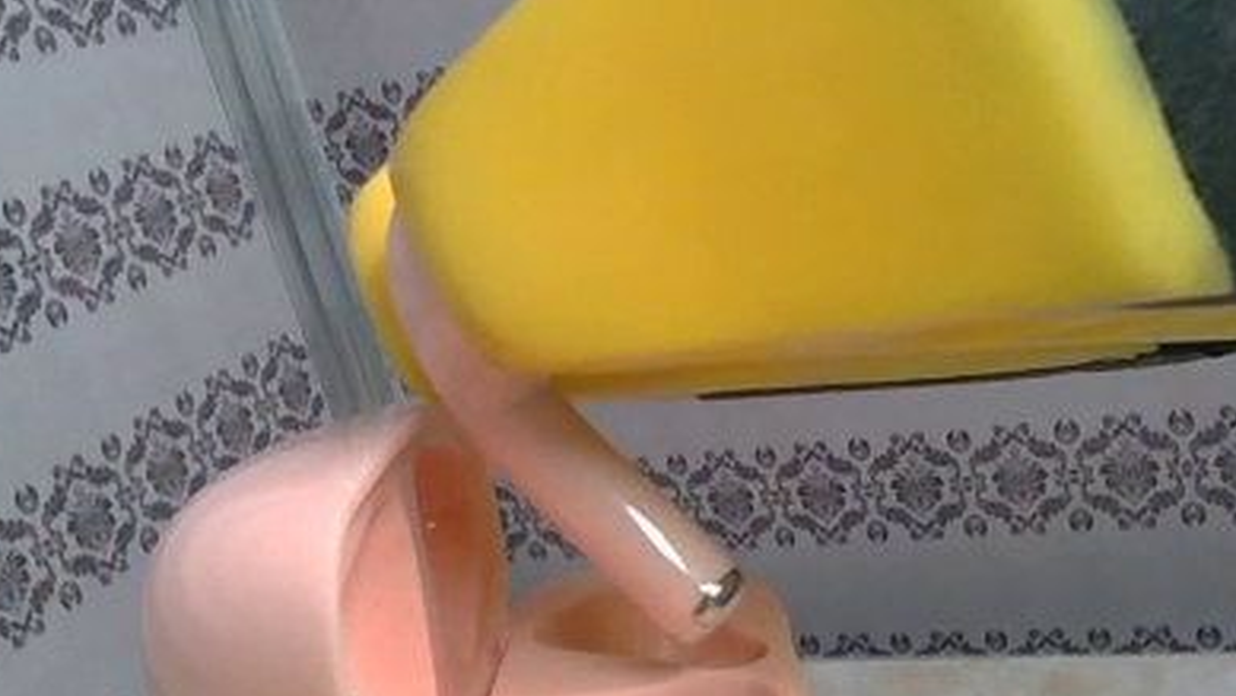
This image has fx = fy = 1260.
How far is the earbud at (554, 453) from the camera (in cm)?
7.5
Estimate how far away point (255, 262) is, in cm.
78.9
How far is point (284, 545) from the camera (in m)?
0.064
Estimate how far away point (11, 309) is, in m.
0.628
